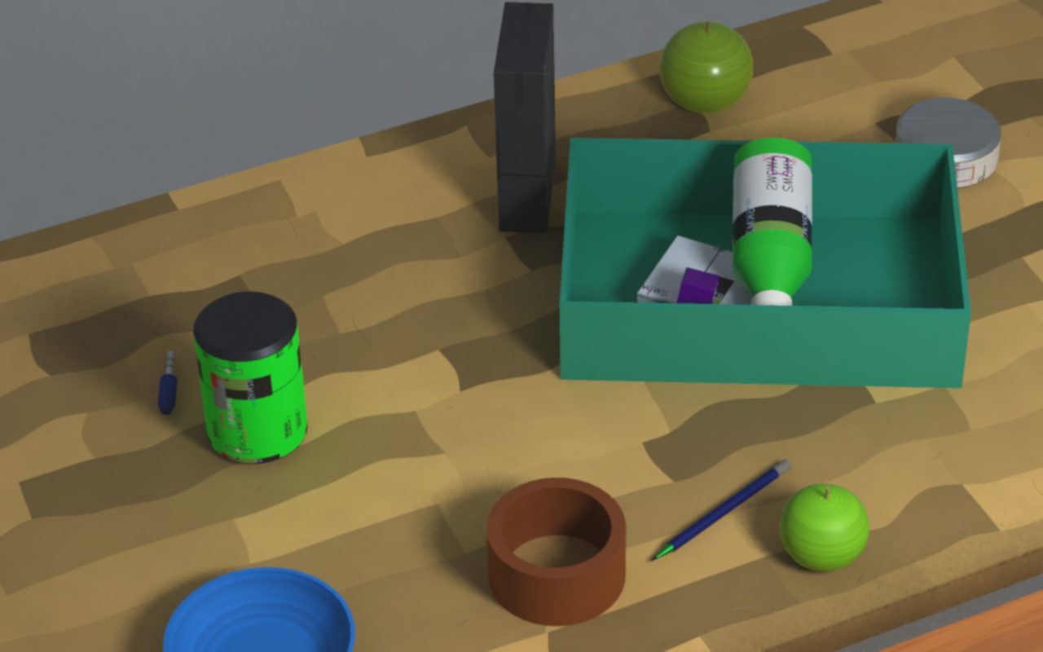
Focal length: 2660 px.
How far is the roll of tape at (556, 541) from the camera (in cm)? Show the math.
Actual size ≈ 10.6 cm
Opposite edges: (556, 477), (556, 625)
Size in the image = 625 - 477 = 148 px
Distance from the camera = focal length · actual size / size in the image = 2660 · 10.6 / 148 = 190.5 cm
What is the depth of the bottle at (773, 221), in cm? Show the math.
Actual size ≈ 5.9 cm
Opposite edges: (732, 221), (811, 221)
Size in the image = 811 - 732 = 79 px
Distance from the camera = focal length · actual size / size in the image = 2660 · 5.9 / 79 = 198.7 cm
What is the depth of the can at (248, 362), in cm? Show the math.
Actual size ≈ 12.7 cm
Opposite edges: (241, 291), (260, 463)
Size in the image = √((260 - 241)² + (463 - 291)²) = 173 px
Distance from the camera = focal length · actual size / size in the image = 2660 · 12.7 / 173 = 195.3 cm
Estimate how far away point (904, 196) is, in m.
2.115
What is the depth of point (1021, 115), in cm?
223.2
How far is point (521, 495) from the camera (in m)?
1.845
